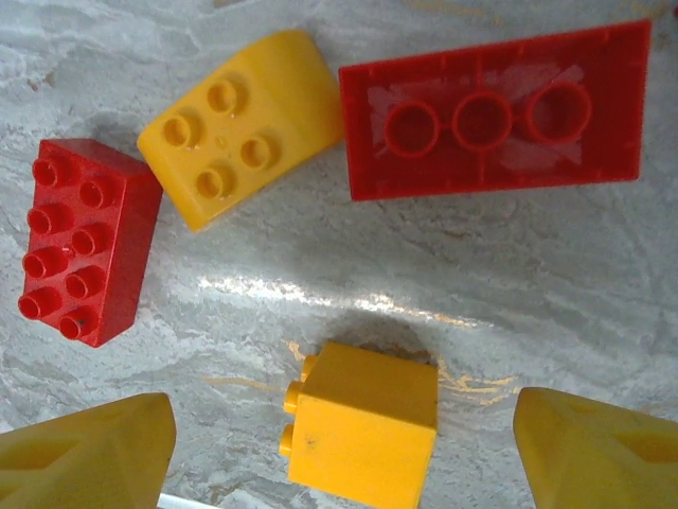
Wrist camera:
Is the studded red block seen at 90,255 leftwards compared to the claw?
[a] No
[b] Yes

[b] Yes

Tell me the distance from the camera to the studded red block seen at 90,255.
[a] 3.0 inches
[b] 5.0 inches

[b] 5.0 inches

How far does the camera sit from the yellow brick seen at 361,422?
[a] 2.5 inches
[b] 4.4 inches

[b] 4.4 inches

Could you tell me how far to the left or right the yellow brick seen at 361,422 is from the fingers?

Right by 0.2 inches.

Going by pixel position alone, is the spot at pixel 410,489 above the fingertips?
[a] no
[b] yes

[a] no

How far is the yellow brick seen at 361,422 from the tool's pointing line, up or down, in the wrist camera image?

Down by 0.6 inches.

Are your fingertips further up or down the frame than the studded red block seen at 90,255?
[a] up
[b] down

[b] down

